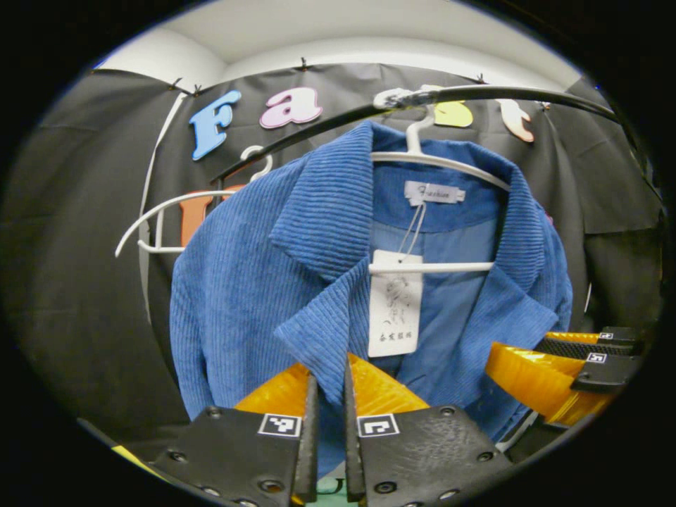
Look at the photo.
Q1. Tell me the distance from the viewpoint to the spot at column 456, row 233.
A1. 16.2 centimeters

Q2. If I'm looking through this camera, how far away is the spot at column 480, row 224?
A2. 16.1 centimeters

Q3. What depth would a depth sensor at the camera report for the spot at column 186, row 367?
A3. 13.3 centimeters

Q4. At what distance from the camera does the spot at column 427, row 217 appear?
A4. 16.1 centimeters

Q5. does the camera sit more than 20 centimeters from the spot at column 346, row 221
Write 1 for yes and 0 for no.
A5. 0

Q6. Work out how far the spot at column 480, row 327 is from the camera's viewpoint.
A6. 14.4 centimeters

